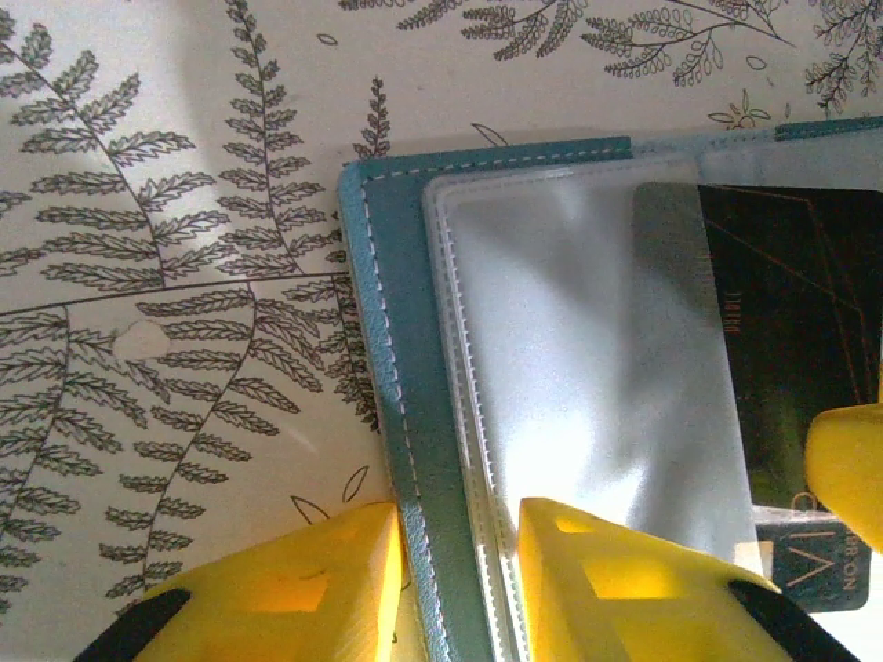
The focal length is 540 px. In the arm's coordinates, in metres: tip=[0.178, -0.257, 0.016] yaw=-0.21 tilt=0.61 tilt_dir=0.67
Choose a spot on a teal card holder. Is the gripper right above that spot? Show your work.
Teal card holder: pixel (395, 344)
Going straight down, the gripper lands at: (455, 527)
Gap right in the picture ≈ -0.010 m
Gap up in the picture ≈ 0.032 m
Picture right, in the arm's axes = (cos(yaw), sin(yaw)) = (cos(-0.21), sin(-0.21)) = (0.978, -0.208)
Picture up, in the arm's axes = (-sin(yaw), cos(yaw)) = (0.208, 0.978)
Move = gap right × picture right + gap up × picture up = -0.010 × (0.978, -0.208) + 0.032 × (0.208, 0.978) = (-0.003, 0.033) m
Goal = tip + move = (0.178, -0.257) + (-0.003, 0.033) = (0.175, -0.224) m
Length of the move = √((-0.003)² + 0.033²) = 0.033 m
Lined up (within 0.02 m)? 0.033 ≥ 0.02, so no
